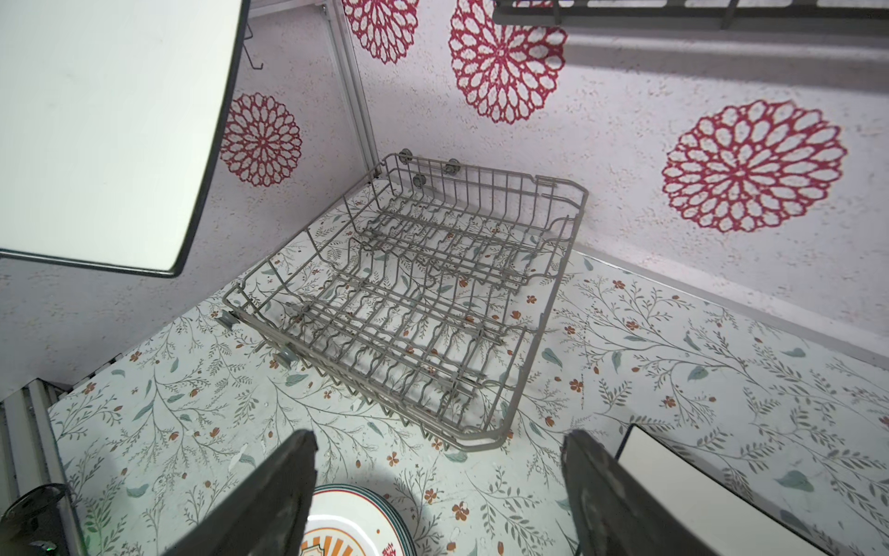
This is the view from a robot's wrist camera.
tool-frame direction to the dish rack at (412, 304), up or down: down
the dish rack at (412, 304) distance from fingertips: 437 millimetres
